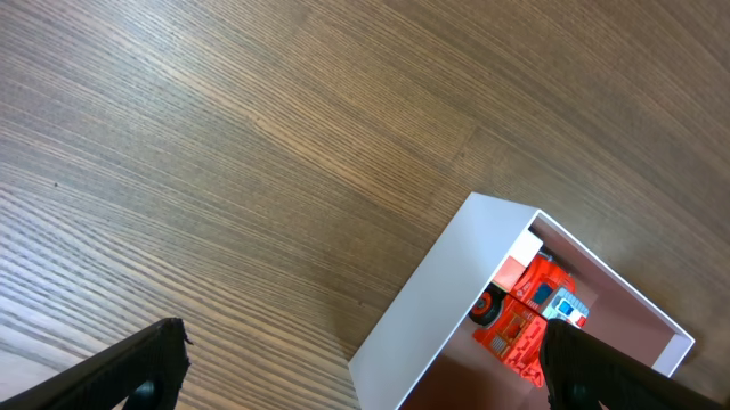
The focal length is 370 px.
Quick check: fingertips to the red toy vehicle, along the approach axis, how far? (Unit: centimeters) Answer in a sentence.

Depth-wise, along the approach, the red toy vehicle lies in front of the fingers by 16.2cm.

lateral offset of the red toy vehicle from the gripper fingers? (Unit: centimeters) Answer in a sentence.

Lining my fingers up with the red toy vehicle takes a sideways move of 12.1cm to the right.

